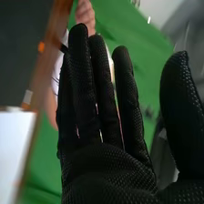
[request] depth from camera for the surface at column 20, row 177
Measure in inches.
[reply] 16.6
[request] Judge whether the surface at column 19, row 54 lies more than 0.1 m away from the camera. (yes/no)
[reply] Yes.
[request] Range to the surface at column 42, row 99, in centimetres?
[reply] 44.9
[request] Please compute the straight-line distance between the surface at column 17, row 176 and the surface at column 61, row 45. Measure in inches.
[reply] 14.0
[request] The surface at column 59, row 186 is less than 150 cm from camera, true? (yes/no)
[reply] Yes.
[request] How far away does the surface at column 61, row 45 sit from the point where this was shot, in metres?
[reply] 0.494
